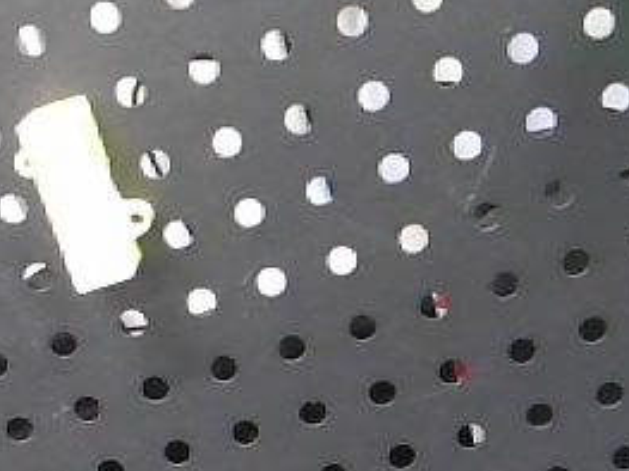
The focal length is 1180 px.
In this image, the depth of the surface at (462, 400) is roughly 26 cm.
The surface at (606, 264) lies at roughly 26 cm from the camera.
From the look of it, the surface at (398, 469) is 26 cm from the camera.
The image puts the surface at (87, 230) at a depth of 23 cm.
